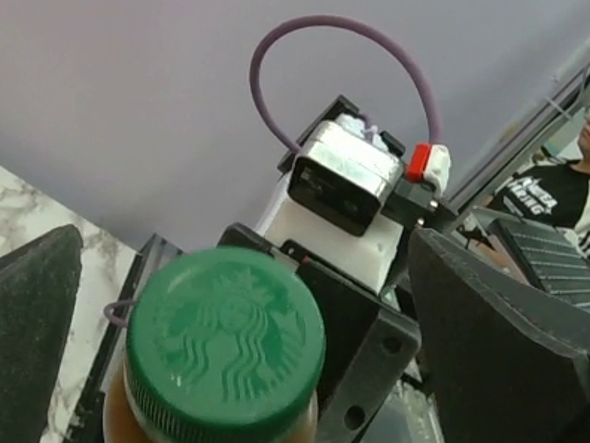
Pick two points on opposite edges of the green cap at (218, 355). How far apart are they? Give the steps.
True size ≈ 3.8 cm
Edges: (127, 355), (324, 355)
Apparent size = 324 - 127 = 197 px
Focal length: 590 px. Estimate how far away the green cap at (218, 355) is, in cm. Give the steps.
Distance = focal length × true size / apparent size = 590 × 3.8 / 197 = 11.4 cm
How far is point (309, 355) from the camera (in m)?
0.113
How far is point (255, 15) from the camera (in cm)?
73.2
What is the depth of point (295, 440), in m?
0.129
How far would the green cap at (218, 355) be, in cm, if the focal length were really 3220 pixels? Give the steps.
Distance = focal length × true size / apparent size = 3220 × 3.8 / 197 = 62.1 cm
